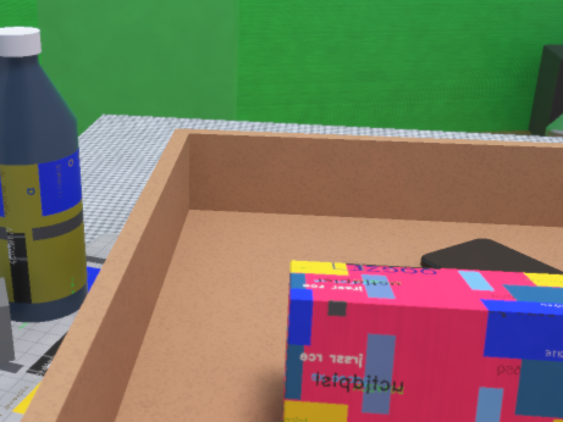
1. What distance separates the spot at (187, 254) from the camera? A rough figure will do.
About 61 cm from the camera.
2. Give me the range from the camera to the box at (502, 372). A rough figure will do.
Maybe 37 cm.
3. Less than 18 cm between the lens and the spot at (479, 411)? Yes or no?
No.
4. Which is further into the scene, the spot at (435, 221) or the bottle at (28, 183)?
That would be the spot at (435, 221).
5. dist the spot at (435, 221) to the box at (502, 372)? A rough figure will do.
I get 34 cm.
